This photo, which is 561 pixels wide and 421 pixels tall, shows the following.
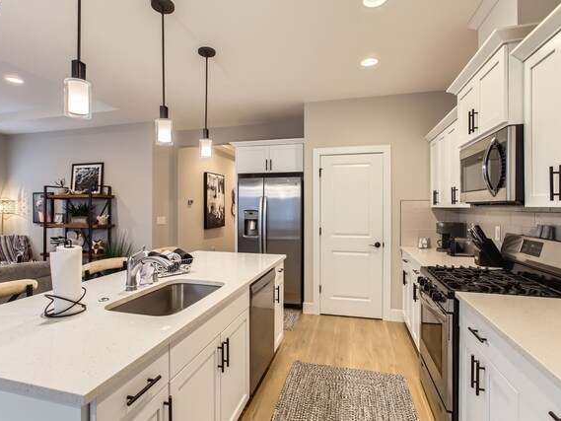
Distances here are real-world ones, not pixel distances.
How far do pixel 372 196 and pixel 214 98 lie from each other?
232cm

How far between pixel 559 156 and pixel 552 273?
692 mm

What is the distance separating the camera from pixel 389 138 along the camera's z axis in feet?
12.1

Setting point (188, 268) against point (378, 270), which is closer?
point (188, 268)

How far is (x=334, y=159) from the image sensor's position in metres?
3.82

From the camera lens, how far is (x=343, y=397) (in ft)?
7.09

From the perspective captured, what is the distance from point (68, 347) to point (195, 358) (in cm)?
51

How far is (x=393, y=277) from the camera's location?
368cm

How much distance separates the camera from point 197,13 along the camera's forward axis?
2080 millimetres

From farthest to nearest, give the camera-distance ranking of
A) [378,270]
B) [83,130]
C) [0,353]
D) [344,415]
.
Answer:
[83,130] → [378,270] → [344,415] → [0,353]

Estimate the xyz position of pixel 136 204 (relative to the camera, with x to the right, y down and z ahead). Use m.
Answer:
(-2.33, -0.09, 4.70)

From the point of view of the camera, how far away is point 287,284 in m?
4.05

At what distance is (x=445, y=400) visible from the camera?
1.73 meters

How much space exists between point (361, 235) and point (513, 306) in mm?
2332

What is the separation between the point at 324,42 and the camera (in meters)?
2.50

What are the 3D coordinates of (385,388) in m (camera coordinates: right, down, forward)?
(0.79, 1.35, 2.28)

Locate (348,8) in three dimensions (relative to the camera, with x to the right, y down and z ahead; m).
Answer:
(0.47, -1.39, 2.06)

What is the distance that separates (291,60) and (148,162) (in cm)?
296

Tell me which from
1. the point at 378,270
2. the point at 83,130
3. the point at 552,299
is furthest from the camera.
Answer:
the point at 83,130

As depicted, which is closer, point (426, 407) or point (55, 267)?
point (55, 267)

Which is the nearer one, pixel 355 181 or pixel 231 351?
pixel 231 351

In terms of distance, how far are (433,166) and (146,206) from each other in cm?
410

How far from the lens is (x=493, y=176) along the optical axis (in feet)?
5.88
